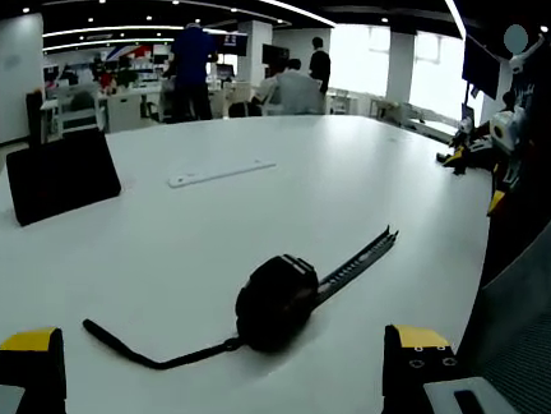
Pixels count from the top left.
Compare the depth of point <51, 115> and the case at <276, 300>. Which is farther? Tell me briefly.

I think point <51, 115>.

What's the as-the-crow-flies distance from point <51, 115> to the case at <276, 300>? Tell me briefly.

That's roughly 349.6 cm.

Tell me the distance from the viewpoint to point <82, 56>. Tell me briefly.

About 461.8 cm.

